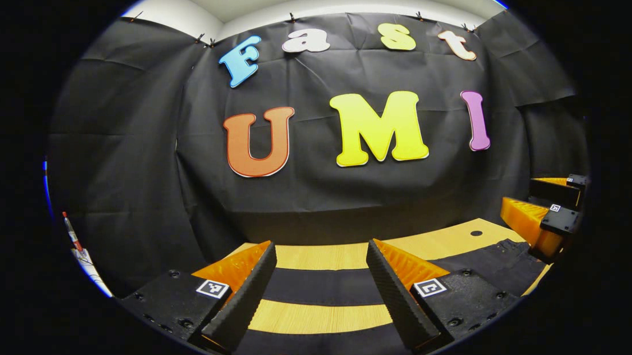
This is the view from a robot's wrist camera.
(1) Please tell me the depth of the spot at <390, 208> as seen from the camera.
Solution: 60.8 cm
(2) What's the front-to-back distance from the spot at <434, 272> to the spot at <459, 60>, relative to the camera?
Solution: 41.3 cm
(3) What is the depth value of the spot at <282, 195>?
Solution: 66.3 cm
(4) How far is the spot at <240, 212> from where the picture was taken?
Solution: 67.6 cm
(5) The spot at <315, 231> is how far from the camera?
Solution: 66.0 cm
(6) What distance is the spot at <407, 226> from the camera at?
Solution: 60.9 cm
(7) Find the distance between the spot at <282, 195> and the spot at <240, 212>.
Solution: 19.6 cm
